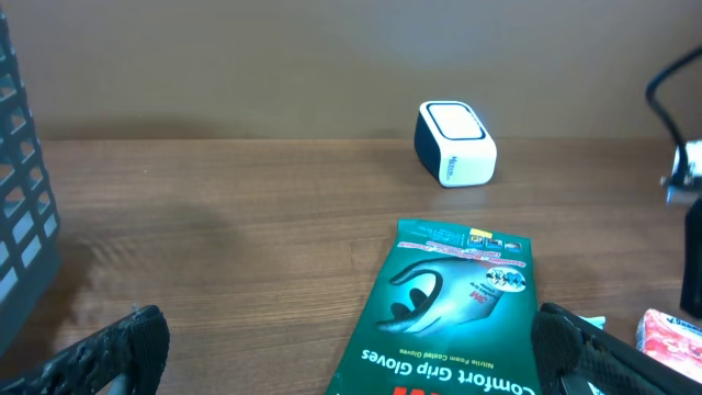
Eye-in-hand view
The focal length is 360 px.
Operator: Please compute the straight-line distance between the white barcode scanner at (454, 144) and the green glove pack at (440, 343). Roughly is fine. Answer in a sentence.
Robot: The distance is about 0.29 m.
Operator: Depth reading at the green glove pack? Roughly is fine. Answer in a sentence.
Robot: It's roughly 0.26 m from the lens.
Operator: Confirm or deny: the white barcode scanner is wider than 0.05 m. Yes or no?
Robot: Yes
